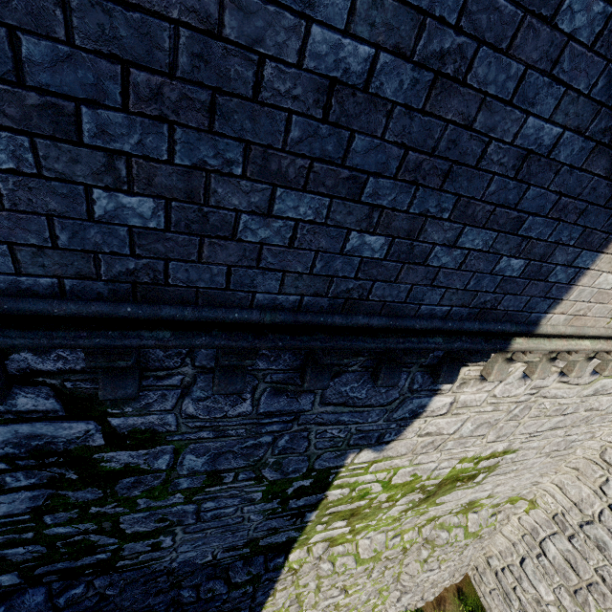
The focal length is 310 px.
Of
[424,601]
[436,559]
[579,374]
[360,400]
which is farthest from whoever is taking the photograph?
[424,601]

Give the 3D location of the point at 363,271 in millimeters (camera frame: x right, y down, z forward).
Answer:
(442, -267, 2338)

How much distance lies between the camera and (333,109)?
5.36 ft

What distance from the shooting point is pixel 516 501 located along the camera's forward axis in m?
10.9

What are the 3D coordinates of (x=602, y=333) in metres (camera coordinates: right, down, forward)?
(3.76, 0.35, 3.88)

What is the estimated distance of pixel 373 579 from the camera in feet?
31.9

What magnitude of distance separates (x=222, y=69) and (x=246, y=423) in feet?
11.9

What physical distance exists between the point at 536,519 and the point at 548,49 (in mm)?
14417

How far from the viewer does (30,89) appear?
4.23 feet

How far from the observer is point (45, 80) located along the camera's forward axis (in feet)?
4.22

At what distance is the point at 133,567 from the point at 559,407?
914cm

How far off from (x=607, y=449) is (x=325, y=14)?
1287 cm

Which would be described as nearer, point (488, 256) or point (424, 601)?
point (488, 256)

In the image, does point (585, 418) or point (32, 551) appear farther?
point (585, 418)

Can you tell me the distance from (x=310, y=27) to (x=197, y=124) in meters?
0.69

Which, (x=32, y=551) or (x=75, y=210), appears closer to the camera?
(x=75, y=210)

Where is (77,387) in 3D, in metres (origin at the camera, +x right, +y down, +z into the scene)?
(-2.15, 0.77, 2.89)

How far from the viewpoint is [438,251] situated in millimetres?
2418

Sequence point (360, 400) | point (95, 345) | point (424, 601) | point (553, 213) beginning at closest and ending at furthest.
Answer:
point (95, 345) < point (553, 213) < point (360, 400) < point (424, 601)

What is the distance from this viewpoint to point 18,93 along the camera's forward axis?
129cm

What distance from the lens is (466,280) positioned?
2707 mm

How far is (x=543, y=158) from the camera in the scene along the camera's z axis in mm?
2168

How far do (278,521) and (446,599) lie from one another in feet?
36.7
